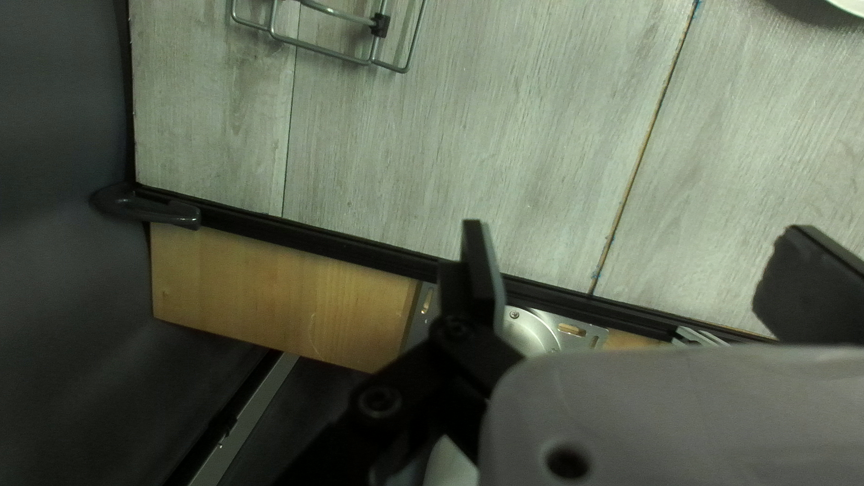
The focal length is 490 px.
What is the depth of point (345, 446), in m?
0.09
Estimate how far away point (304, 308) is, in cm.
51.8
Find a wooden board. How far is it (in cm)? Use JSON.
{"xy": [313, 306], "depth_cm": 51.6}
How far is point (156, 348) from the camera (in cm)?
55.4
